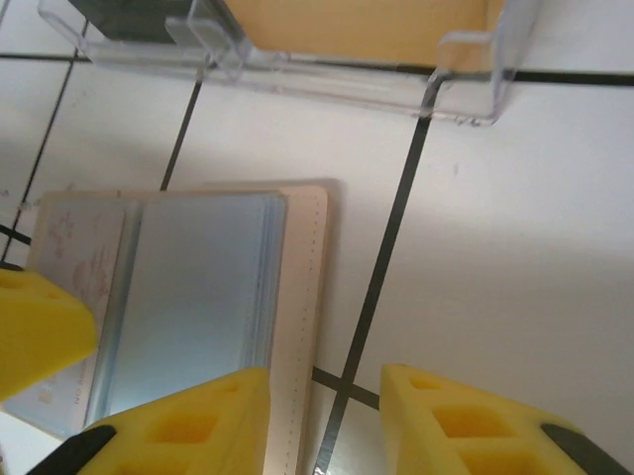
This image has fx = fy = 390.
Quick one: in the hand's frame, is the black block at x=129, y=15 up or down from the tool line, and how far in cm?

up: 8.5cm

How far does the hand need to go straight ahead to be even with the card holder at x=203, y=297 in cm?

4.2cm

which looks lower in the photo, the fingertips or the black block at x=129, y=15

the fingertips

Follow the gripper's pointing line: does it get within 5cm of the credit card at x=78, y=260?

no

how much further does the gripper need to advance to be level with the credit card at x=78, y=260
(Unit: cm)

7.7cm

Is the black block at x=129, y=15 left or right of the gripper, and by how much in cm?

left: 8.3cm

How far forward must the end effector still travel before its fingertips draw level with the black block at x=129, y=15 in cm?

12.5cm

